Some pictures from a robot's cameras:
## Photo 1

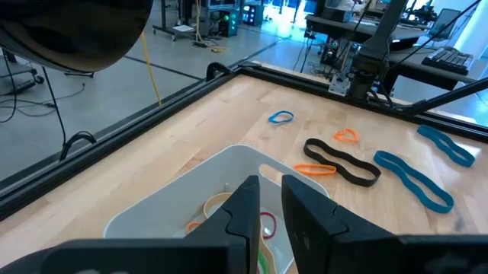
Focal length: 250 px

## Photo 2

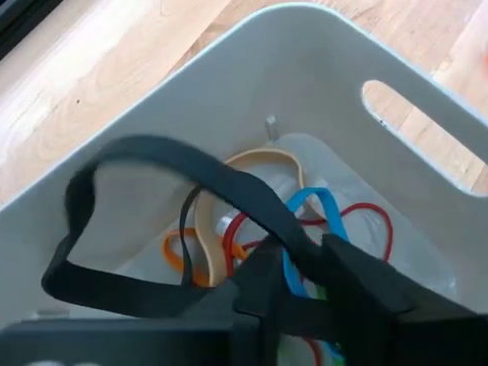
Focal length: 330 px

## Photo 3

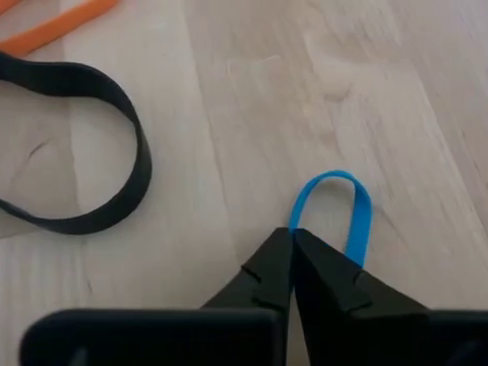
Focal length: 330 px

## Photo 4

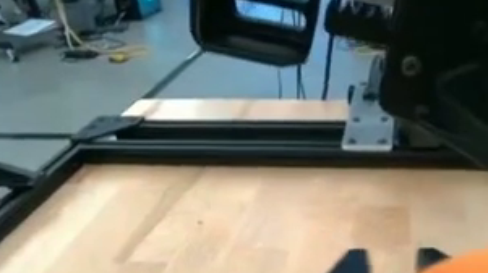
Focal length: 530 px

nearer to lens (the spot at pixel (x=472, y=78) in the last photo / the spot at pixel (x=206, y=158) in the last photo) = spot at pixel (x=472, y=78) in the last photo
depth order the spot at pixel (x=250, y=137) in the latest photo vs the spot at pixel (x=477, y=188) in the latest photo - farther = spot at pixel (x=250, y=137) in the latest photo
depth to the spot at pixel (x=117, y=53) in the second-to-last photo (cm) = 12.3
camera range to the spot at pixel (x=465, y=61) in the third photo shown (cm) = 14.2
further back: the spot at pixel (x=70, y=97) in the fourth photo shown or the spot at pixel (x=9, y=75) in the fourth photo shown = spot at pixel (x=9, y=75) in the fourth photo shown
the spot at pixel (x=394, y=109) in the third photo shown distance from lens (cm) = 13.1
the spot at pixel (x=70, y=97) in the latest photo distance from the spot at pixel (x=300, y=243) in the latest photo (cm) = 310.9
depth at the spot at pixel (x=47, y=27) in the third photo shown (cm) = 12.1
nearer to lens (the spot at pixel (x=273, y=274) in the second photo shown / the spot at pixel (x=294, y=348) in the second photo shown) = spot at pixel (x=273, y=274) in the second photo shown
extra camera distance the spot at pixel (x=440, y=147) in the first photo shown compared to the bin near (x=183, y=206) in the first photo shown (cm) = 28.1
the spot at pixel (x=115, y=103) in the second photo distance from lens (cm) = 21.2
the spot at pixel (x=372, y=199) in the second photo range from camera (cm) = 16.4
